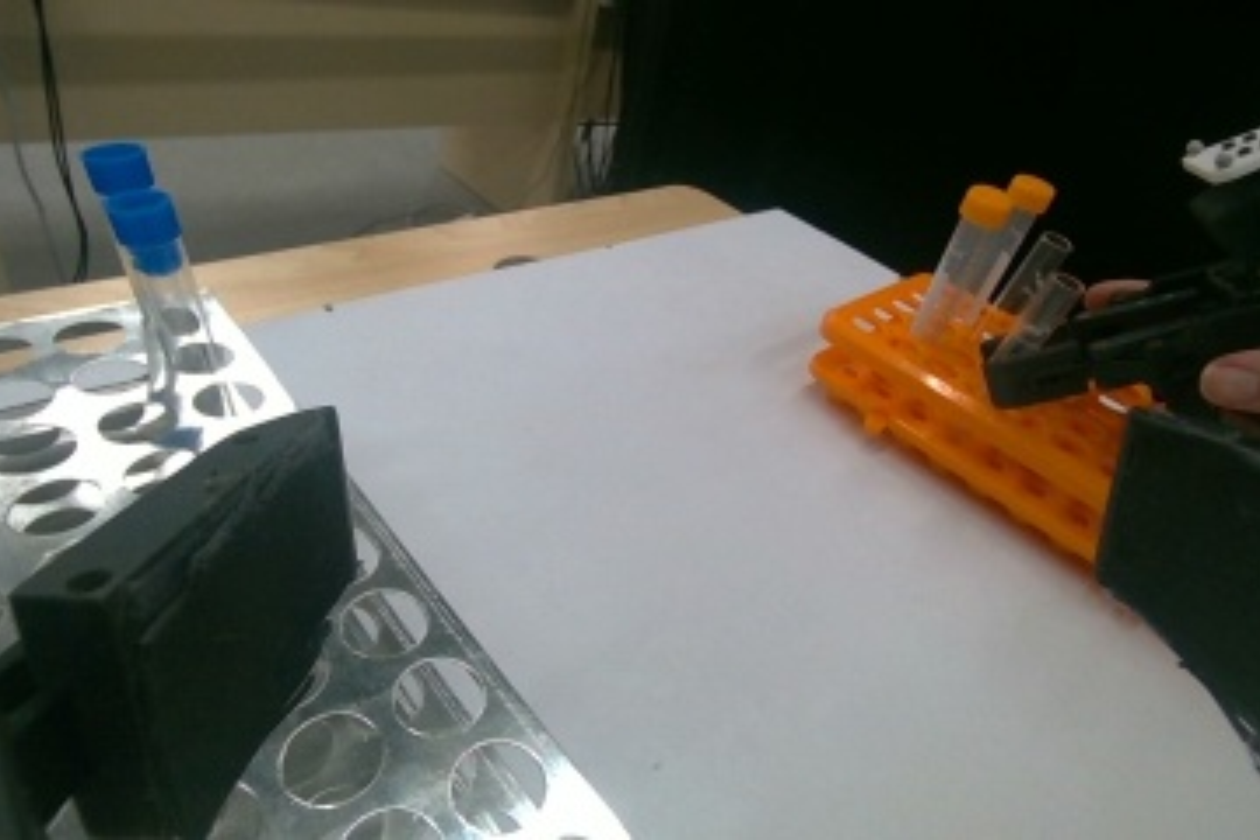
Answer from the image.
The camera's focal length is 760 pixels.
Question: 1.4 in wide hole, the blue cap @ <141, 208> pass or not
Answer: Yes

Question: How long is the blue cap @ <141, 208> please (inches)?
Answer: About 0.9 in

Question: Camera distance of the blue cap @ <141, 208> (inches)?
Answer: About 7.9 in

Question: How much distance lies between the orange plastic rack @ <1034, 456> and the blue cap @ <141, 208>, point to point (inches)?
Answer: About 13.7 in

